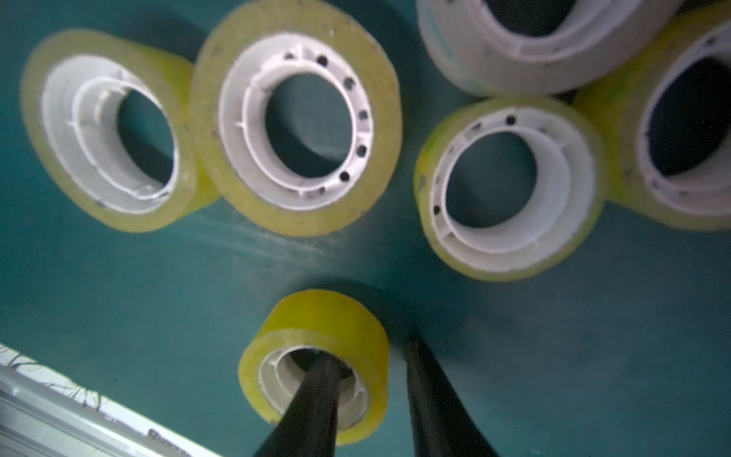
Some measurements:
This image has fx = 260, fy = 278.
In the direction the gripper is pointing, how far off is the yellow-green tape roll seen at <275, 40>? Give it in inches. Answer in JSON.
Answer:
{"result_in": 0.3}
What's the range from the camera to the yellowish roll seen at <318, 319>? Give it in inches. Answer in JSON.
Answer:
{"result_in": 3.1}
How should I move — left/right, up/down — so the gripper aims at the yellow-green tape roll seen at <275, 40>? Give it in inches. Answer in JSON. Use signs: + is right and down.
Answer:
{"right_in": -0.8, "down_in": -3.8}
